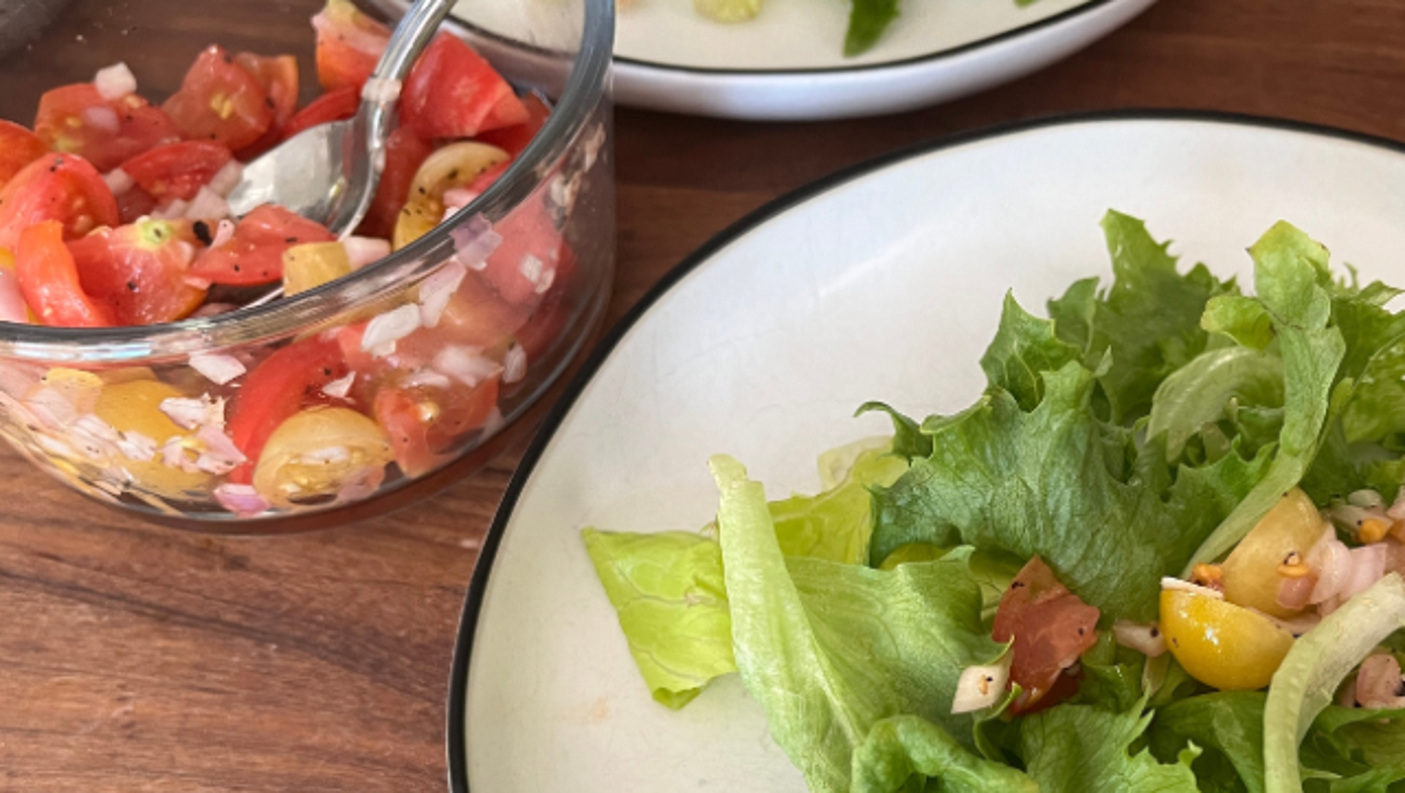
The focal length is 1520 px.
Give me the longest visible dimension of the chopped red tomato at (1043, 633). I need it in centimetres.
Roughly 2.4 centimeters
Length of the straight line joining the red cherry tomato half at (102, 126) and the green lettuce leaf at (1059, 495)? I need it in centimetres.
Roughly 22.1 centimeters
Could you tell me how long the red cherry tomato half at (102, 126) is in the real world? I need it in centimetres.
Roughly 3.2 centimeters
Give your best guess for how wide the chopped red tomato at (1043, 633) is. I need it in centimetres.
Roughly 1.7 centimeters
What depth does the camera see the green lettuce leaf at (1059, 495) at? I need it in centimetres.
Roughly 25.5 centimeters
